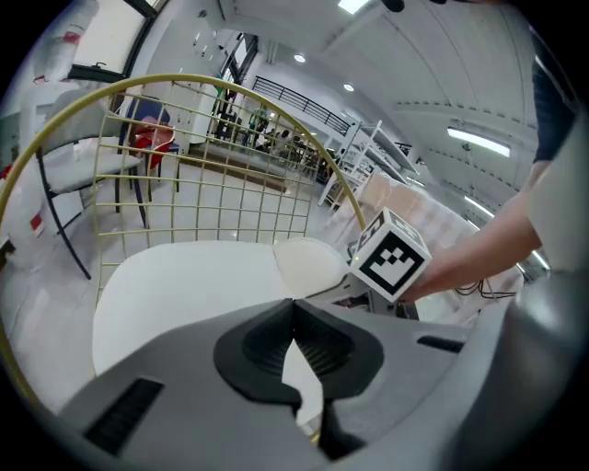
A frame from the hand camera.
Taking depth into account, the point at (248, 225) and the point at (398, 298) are 1.2 m apart.
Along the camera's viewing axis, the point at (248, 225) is 1.2 m out.
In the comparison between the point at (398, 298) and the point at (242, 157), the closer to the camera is the point at (398, 298).
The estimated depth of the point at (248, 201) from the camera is 1.5 m.
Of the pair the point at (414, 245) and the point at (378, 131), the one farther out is the point at (378, 131).
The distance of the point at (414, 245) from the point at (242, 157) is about 2.9 m.
